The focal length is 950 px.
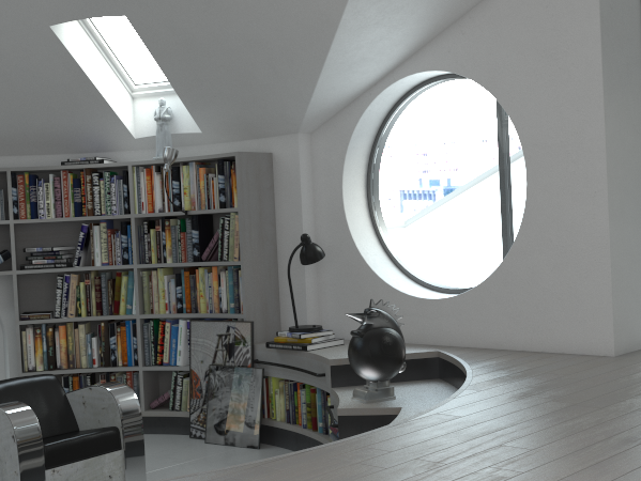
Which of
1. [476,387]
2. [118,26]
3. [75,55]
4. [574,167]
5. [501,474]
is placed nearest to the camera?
[501,474]

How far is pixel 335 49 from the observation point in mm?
5709

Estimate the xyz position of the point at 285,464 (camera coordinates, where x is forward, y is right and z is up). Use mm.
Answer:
(3226, -121, -765)

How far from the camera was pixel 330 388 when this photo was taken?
5739 millimetres

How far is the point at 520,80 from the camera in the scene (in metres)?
5.63

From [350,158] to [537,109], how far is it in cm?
153

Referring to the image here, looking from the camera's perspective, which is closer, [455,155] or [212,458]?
[212,458]

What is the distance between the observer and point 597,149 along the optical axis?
532cm

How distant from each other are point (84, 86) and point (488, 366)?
3.56 metres

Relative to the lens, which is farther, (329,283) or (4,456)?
(329,283)

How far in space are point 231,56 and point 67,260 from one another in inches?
85.7

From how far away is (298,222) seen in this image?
6.77 m

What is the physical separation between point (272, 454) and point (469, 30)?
9.89ft

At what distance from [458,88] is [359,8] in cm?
3185

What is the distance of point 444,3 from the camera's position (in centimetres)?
564

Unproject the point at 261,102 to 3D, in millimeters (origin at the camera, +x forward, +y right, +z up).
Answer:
(6513, -404, 951)

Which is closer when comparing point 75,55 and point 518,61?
point 518,61

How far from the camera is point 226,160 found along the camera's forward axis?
6833 millimetres

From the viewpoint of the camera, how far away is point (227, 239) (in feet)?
22.3

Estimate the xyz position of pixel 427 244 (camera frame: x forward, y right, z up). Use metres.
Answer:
(26.36, 2.97, -0.10)

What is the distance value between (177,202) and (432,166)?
1186 inches

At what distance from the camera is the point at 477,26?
582 centimetres

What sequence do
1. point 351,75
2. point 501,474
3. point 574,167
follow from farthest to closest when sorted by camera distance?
point 351,75, point 574,167, point 501,474
